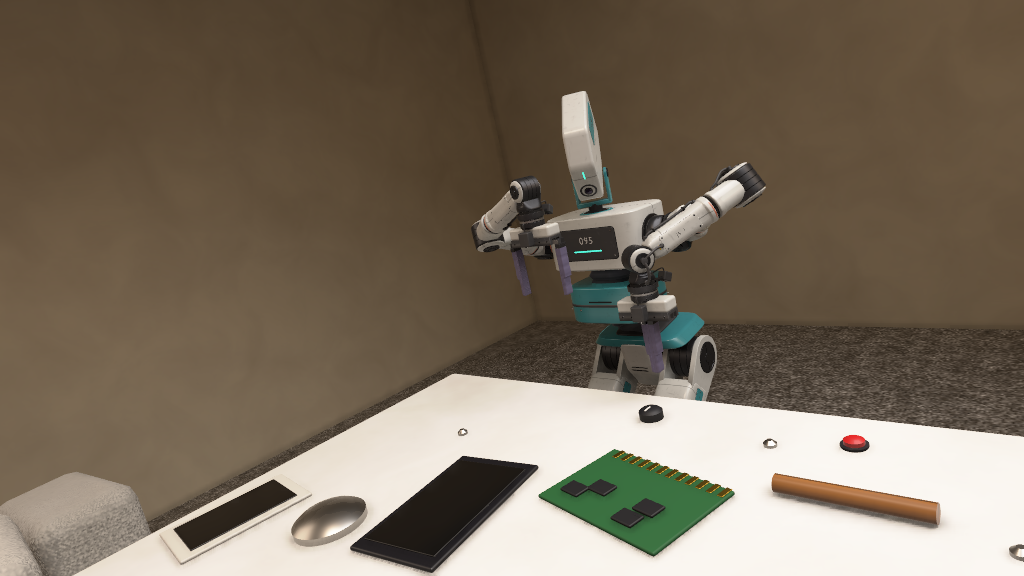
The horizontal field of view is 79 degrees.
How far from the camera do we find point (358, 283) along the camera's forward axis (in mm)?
4043

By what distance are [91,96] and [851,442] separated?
3.439 meters

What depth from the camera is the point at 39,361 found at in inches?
111.55

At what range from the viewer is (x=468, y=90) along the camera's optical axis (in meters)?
4.777

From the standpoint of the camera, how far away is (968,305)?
3220mm

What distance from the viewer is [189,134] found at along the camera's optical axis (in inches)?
130.59

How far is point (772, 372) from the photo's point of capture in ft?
10.666

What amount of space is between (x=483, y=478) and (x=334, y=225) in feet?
9.813

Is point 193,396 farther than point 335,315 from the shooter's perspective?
No

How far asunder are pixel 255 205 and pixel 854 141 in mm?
3307

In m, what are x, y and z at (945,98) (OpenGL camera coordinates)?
(2.098, 0.917, -3.035)

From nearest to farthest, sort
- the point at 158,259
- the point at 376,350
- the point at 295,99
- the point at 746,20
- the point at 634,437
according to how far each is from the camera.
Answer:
the point at 634,437 → the point at 158,259 → the point at 746,20 → the point at 295,99 → the point at 376,350

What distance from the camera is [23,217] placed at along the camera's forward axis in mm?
2802

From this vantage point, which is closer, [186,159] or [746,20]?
[186,159]

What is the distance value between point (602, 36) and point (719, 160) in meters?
1.143

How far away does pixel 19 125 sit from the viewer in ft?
9.183

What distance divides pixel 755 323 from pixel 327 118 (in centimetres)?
299.9

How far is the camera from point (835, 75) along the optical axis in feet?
10.877

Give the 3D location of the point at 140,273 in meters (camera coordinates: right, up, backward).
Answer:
(-1.857, 0.072, -3.136)

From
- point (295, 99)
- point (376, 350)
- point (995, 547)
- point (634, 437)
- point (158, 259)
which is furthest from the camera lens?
point (376, 350)

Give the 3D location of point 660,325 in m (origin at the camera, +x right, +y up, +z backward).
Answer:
(0.474, -0.120, -2.001)

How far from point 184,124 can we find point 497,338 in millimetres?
2623

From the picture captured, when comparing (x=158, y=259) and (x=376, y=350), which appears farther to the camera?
(x=376, y=350)
